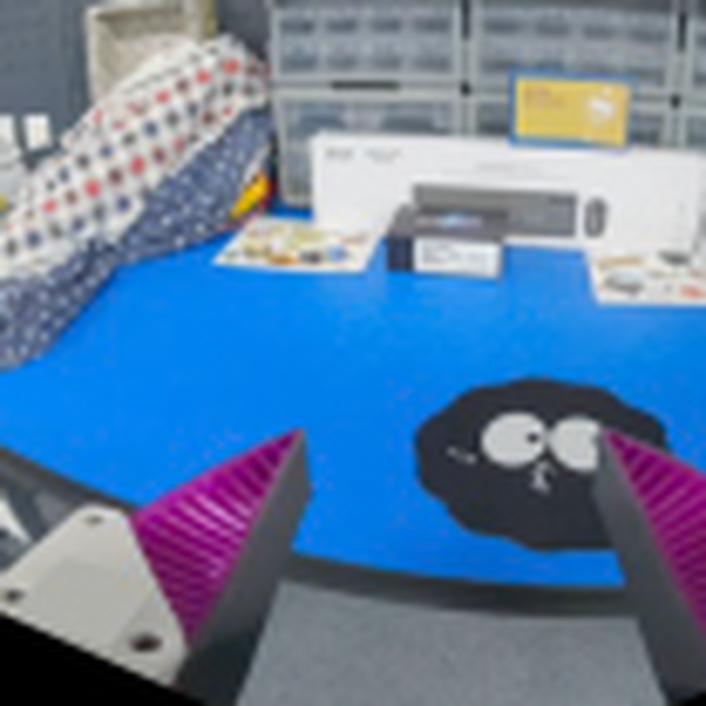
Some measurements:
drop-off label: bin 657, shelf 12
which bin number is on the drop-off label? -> bin 657
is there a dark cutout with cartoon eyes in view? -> Yes, there's a dark, wavy-edged shape with two big cartoon eyes.
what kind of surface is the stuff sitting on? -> It's a bright blue tabletop or mat.
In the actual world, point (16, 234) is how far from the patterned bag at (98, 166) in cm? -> Roughly 15cm.
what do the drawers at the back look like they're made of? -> They look like translucent plastic.
